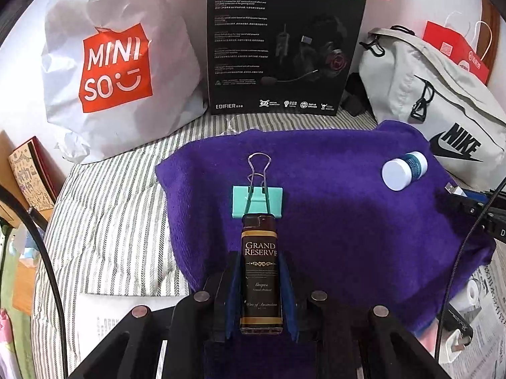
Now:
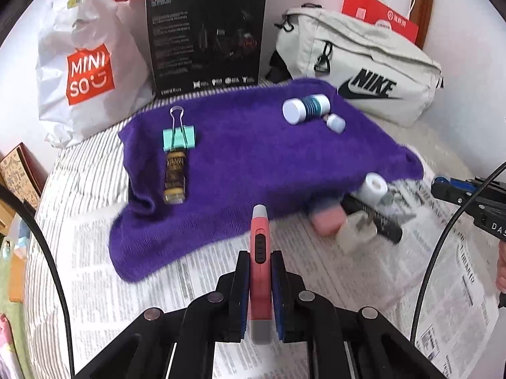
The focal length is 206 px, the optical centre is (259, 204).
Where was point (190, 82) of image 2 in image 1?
[256, 100]
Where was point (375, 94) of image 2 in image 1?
[460, 153]
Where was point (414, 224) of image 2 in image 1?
[478, 318]
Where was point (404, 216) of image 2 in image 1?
[474, 311]
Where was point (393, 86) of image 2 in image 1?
[477, 147]
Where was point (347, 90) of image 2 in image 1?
[437, 145]
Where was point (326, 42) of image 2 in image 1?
[426, 83]
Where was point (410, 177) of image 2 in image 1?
[483, 264]
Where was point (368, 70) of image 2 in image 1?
[460, 126]
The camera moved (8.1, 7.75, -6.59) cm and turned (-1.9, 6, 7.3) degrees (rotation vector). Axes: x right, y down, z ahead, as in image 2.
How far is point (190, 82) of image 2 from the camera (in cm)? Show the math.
Same point in image 1: (256, 100)
Lens distortion: too large to triangulate
Depth by eye ≈ 33.1 cm
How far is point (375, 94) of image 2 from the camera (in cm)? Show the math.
Same point in image 1: (460, 153)
Lens distortion: too large to triangulate
Depth by eye ≈ 31.2 cm
